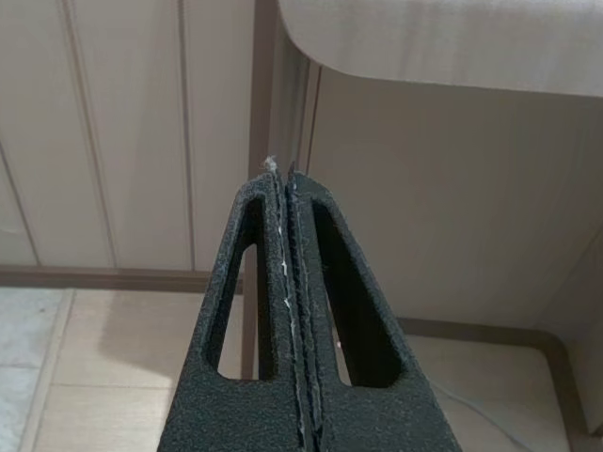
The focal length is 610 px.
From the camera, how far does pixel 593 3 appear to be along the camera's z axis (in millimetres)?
224

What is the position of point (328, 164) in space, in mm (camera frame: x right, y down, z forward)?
(26, -73, 732)

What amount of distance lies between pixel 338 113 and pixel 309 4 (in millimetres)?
454

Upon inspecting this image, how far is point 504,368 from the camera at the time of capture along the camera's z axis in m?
0.937

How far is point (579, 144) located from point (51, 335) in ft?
2.396

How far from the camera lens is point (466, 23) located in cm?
22.8

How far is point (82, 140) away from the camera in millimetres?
737

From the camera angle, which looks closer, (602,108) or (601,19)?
(601,19)

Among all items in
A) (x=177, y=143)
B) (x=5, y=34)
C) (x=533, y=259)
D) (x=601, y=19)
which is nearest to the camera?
(x=601, y=19)

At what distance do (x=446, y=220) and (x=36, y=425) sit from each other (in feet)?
1.945

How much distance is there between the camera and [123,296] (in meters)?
0.934

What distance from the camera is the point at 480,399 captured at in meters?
0.902

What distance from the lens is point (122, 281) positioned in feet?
3.054

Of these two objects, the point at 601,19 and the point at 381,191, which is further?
the point at 381,191

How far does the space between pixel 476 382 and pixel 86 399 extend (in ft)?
1.791

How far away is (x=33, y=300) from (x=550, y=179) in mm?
731

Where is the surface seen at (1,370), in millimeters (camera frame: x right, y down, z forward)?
(-425, 204, 830)

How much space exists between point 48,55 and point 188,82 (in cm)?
15.6

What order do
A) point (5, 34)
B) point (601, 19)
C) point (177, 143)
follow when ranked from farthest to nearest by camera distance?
point (177, 143) > point (5, 34) > point (601, 19)

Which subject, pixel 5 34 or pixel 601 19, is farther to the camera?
pixel 5 34

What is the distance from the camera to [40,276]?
3.002 feet

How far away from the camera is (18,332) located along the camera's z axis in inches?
34.36

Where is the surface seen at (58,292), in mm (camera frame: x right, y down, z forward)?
(-380, 102, 922)
